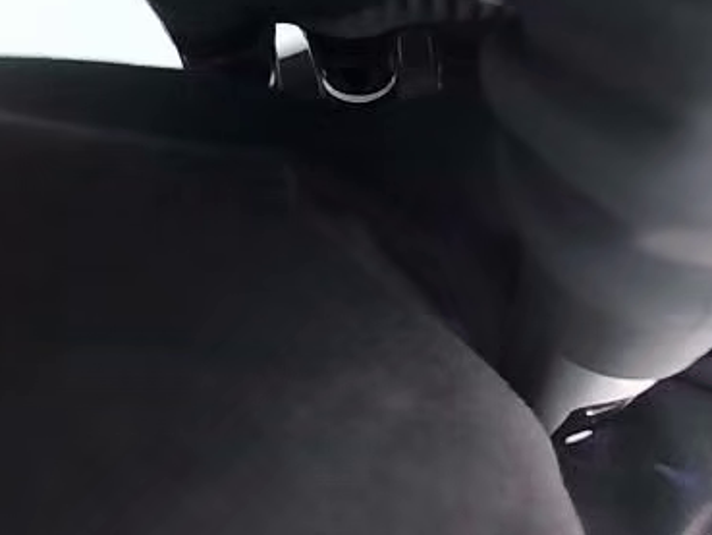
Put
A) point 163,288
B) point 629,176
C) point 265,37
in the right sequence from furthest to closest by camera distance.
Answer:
point 265,37
point 163,288
point 629,176

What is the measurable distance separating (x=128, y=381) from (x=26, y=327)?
0.017m

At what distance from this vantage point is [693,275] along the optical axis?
6.8 centimetres

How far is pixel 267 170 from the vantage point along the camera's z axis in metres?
0.112

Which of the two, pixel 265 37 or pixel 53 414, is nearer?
pixel 53 414

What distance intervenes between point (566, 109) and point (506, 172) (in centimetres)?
1.6

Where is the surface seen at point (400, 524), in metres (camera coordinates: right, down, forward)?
(0.005, 0.028, 0.064)

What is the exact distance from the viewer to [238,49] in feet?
0.399

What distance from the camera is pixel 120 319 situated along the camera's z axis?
0.083 m

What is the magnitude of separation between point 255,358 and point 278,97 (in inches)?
2.78

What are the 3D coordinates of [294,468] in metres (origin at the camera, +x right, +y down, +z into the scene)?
(-0.007, 0.022, 0.066)

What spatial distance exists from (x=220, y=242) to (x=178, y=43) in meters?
0.045

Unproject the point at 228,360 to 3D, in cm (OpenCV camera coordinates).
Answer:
(-1.6, 1.2, 7.9)

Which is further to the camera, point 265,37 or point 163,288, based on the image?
point 265,37

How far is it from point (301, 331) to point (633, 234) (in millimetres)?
45

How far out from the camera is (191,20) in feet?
0.348

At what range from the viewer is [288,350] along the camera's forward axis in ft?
0.265

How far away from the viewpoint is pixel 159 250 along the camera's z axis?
0.307ft

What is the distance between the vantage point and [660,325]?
7.7 centimetres

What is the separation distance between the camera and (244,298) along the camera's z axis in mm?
87

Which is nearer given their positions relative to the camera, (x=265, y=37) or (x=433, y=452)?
(x=433, y=452)

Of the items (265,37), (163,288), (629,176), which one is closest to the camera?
(629,176)

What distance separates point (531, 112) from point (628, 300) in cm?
2.7
